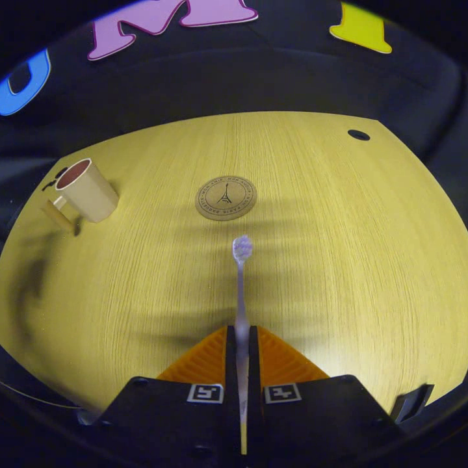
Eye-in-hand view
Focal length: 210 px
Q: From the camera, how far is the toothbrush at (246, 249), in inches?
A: Approximately 7.2 inches.
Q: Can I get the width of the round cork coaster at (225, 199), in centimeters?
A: Approximately 8.9 centimeters.
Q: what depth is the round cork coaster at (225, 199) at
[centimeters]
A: Approximately 29.5 centimeters.
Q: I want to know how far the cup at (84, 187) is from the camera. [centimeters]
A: Approximately 24.5 centimeters.
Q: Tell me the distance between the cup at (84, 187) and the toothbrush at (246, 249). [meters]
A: Approximately 0.262 meters.
